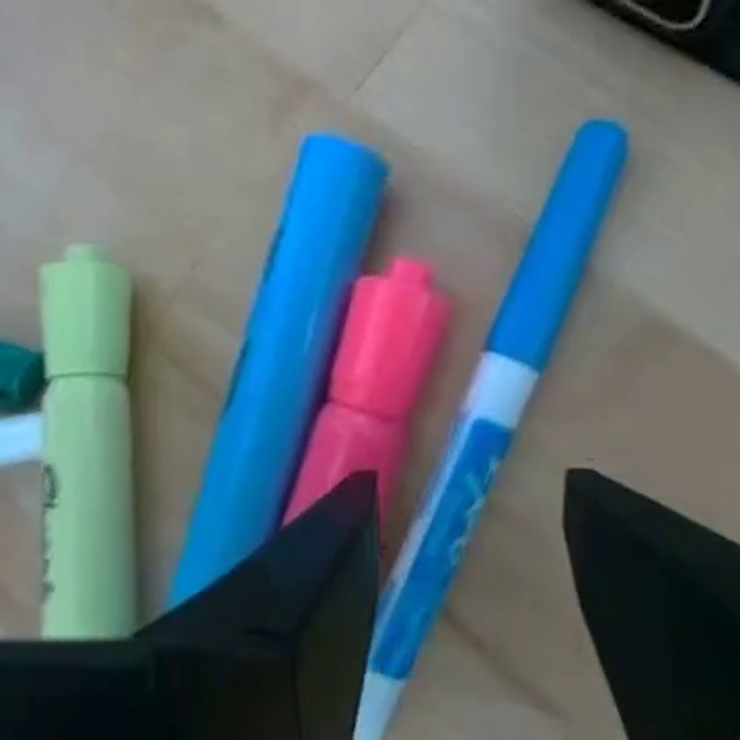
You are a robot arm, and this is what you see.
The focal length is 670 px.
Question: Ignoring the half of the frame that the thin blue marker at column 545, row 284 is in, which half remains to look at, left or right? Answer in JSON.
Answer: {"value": "left"}

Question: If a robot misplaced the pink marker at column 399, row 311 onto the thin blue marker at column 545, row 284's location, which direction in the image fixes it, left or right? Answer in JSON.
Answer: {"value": "left"}

